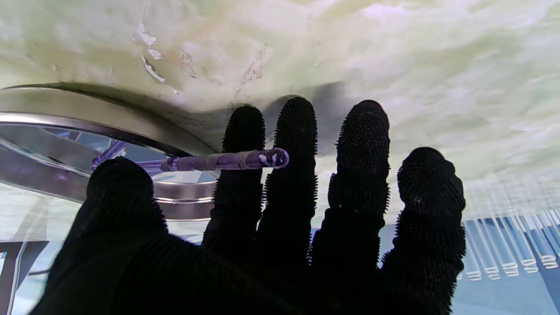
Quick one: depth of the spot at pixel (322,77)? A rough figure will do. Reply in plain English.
95 millimeters.

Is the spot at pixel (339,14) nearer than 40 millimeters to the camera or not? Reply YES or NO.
NO

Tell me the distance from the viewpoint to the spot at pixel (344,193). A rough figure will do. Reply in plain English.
82 millimeters, roughly.

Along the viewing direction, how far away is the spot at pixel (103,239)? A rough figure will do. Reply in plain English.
Maybe 61 millimeters.

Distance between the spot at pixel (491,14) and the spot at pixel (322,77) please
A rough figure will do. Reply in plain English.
roughly 55 millimeters

